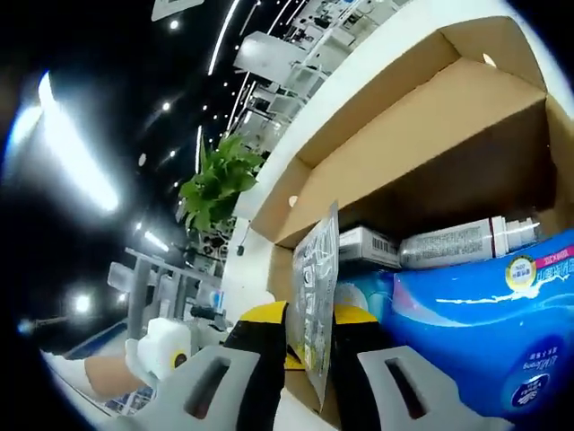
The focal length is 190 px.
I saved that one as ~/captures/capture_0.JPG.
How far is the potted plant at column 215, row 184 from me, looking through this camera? Approx. 53.3 centimetres.
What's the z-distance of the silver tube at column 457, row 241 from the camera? Approx. 9.7 centimetres.
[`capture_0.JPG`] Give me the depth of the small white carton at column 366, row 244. Approx. 14.2 centimetres.
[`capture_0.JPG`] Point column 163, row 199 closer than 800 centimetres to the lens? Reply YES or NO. YES.
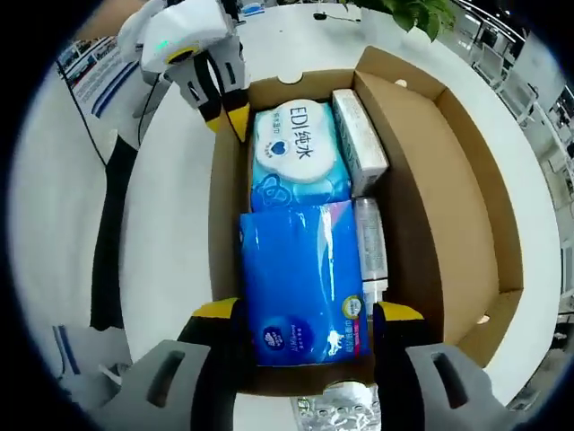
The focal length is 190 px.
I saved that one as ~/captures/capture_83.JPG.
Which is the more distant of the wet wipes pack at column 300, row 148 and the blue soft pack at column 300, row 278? The wet wipes pack.
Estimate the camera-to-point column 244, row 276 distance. Approx. 14.0 centimetres.
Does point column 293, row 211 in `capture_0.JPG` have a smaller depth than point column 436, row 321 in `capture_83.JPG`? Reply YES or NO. NO.
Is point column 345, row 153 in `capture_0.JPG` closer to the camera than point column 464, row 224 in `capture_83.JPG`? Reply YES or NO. NO.
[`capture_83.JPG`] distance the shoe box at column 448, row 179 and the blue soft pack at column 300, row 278 Approx. 16.2 centimetres.
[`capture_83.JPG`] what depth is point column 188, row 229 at Approx. 22.0 centimetres.
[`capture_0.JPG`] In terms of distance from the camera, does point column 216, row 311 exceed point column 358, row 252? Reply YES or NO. YES.
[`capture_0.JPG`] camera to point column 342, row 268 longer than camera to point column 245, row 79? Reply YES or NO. NO.
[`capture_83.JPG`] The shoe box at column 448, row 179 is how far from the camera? Approx. 13.7 centimetres.
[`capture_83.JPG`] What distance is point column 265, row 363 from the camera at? Approx. 11.7 centimetres.
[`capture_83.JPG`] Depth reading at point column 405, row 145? Approx. 13.1 centimetres.
